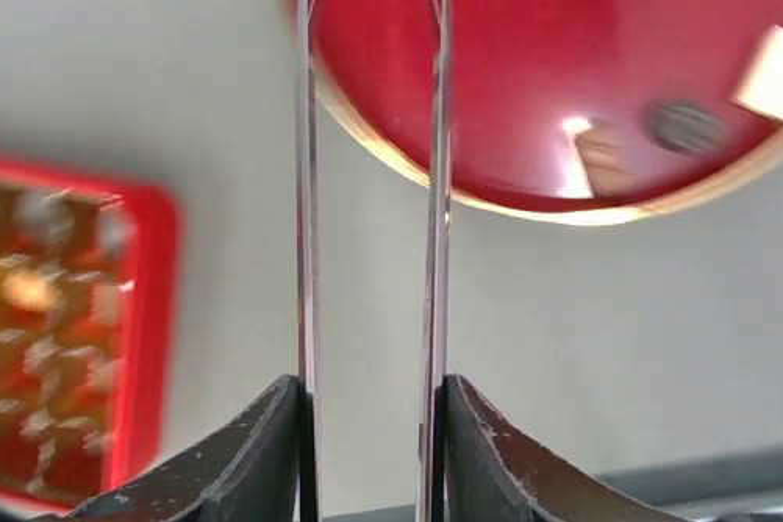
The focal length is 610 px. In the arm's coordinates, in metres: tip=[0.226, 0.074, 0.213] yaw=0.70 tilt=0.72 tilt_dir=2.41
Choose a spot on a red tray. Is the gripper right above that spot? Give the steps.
Red tray: at (32, 274)
Spot straight below the gripper: (419, 283)
Error right in the picture ≈ -0.219 m
Error up in the picture ≈ 0.003 m
Picture right, in the arm's axes = (cos(yaw), sin(yaw)) = (cos(0.70), sin(0.70)) = (0.765, 0.644)
Picture up, in the arm's axes = (-sin(yaw), cos(yaw)) = (-0.644, 0.765)
Move = error right · picture right + error up · picture up = -0.219 · (0.765, 0.644) + 0.003 · (-0.644, 0.765) = (-0.169, -0.139) m
New position = tip + move = (0.226, 0.074) + (-0.169, -0.139) = (0.057, -0.065) m
Distance to move = √((-0.169)² + (-0.139)²) = 0.219 m
Lined up (within 0.02 m)? 0.219 ≥ 0.02, so no
